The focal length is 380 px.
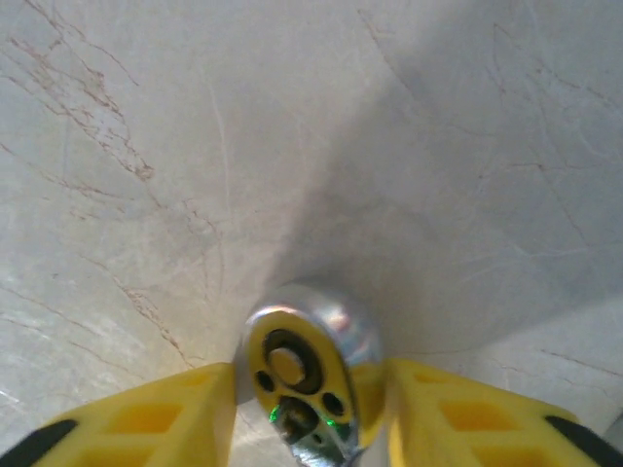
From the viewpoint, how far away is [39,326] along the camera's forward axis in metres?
0.09

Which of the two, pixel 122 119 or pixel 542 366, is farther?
pixel 542 366

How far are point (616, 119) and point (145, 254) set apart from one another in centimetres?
11.2

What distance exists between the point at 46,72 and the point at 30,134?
0.51 inches

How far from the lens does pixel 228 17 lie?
7.7 cm

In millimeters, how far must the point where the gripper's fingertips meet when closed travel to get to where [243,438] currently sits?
24

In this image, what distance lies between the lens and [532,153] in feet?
0.29

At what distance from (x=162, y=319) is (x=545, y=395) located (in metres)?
0.10

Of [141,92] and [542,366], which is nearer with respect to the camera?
[141,92]

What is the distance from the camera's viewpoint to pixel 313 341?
79 mm

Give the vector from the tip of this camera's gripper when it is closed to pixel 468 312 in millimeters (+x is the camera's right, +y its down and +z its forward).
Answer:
(40, -16, 2)

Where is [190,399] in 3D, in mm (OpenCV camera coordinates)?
(-21, 30, 70)

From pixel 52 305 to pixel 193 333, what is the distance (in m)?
0.03

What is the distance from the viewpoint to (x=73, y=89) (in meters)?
0.08

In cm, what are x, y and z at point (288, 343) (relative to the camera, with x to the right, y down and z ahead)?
(-0.4, 2.3, 8.2)

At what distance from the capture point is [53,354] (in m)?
0.09

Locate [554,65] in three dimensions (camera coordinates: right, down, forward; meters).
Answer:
(0.055, -0.038, 0.084)

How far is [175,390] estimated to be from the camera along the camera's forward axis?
7.3 centimetres

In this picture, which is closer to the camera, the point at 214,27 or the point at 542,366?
the point at 214,27

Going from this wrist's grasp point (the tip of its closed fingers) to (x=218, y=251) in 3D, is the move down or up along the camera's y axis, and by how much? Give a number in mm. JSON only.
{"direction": "up", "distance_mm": 31}

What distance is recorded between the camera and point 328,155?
0.08m

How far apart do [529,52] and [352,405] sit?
0.09m

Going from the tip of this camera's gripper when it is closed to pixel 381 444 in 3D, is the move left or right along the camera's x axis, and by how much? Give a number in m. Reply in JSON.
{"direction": "right", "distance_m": 0.019}

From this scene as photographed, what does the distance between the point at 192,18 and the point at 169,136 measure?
0.078 feet

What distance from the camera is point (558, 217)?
9.1cm
